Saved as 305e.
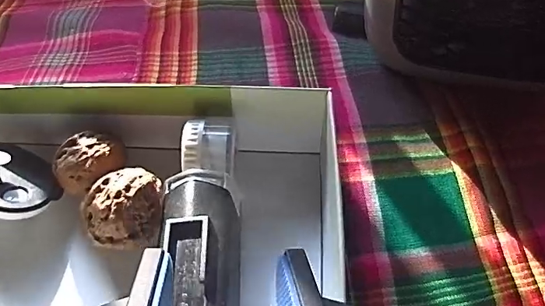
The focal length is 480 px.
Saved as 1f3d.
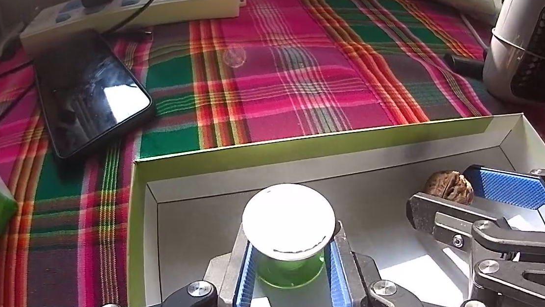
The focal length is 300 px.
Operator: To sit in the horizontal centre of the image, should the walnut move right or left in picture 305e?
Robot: Right
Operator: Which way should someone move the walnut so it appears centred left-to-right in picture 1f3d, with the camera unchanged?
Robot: Left
